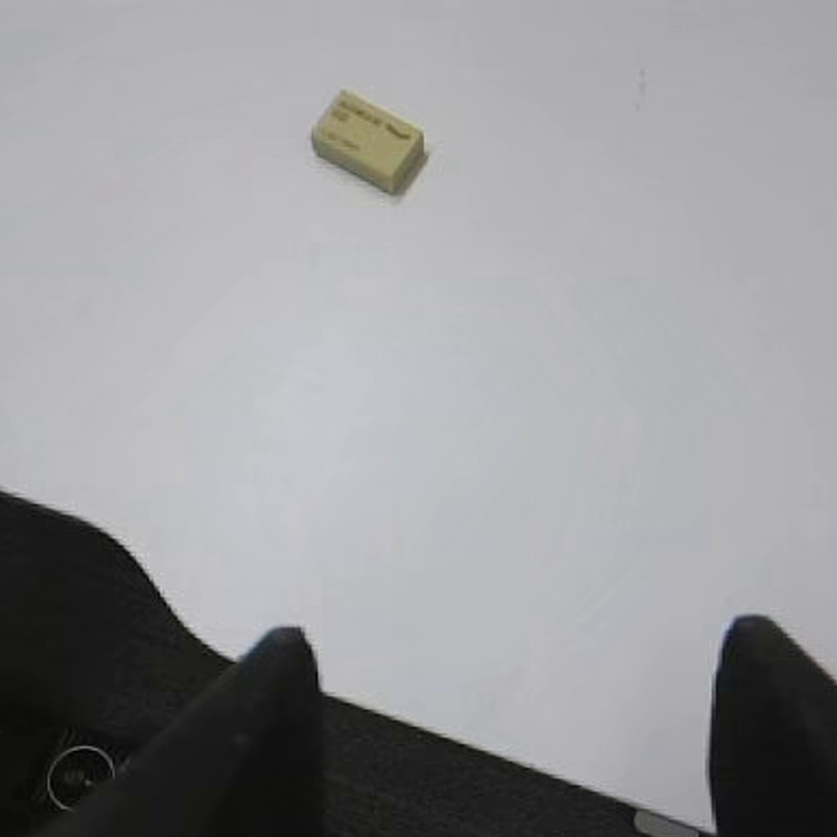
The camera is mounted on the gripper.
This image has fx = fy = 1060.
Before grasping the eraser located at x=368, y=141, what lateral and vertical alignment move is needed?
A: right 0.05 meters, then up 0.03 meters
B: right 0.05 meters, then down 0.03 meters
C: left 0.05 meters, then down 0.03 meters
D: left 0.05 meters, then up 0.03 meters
D: left 0.05 meters, then up 0.03 meters
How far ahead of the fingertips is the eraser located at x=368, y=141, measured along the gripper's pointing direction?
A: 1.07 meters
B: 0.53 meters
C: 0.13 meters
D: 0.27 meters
D: 0.27 meters
